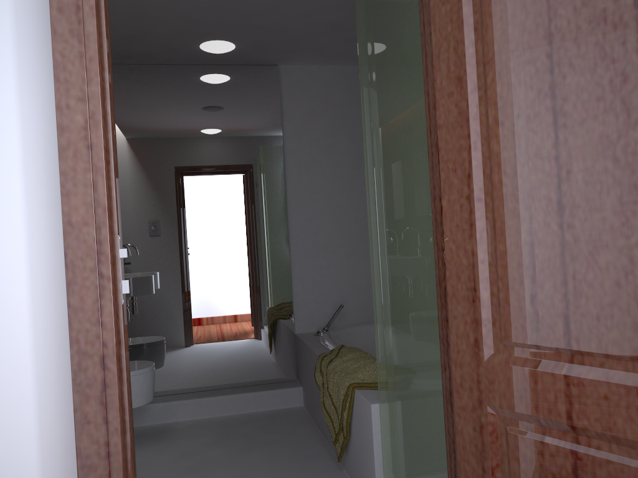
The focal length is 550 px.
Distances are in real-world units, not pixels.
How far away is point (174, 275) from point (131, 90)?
49.1 inches

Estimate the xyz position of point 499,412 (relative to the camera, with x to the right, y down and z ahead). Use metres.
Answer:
(0.36, 0.34, 1.09)

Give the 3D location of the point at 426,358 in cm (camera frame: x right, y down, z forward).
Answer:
(33, 37, 170)

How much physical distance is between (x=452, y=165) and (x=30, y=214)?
2.77ft

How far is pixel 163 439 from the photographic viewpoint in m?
3.18

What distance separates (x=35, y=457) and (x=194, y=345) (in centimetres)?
265

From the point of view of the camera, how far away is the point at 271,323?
3.79m

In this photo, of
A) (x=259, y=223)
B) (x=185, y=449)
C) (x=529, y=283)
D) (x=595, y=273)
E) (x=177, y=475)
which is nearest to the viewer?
(x=595, y=273)

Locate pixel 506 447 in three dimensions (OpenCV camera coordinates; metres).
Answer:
(0.37, 0.41, 1.09)

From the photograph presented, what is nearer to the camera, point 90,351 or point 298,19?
point 90,351

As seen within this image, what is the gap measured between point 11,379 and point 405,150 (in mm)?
1254

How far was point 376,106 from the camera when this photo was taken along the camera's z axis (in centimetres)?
203

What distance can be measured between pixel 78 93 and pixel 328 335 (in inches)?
104

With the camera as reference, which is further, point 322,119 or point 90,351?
point 322,119

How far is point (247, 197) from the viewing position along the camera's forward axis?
3767 mm

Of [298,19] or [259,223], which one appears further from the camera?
[259,223]

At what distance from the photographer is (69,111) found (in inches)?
40.6

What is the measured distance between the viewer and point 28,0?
1068 millimetres

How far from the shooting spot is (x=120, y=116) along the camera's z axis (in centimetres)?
360

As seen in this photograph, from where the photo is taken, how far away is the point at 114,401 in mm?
1044

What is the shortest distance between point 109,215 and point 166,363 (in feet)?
9.12

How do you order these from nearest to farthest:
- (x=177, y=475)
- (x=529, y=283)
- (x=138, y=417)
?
(x=529, y=283), (x=177, y=475), (x=138, y=417)

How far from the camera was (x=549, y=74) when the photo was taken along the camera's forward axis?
0.98m
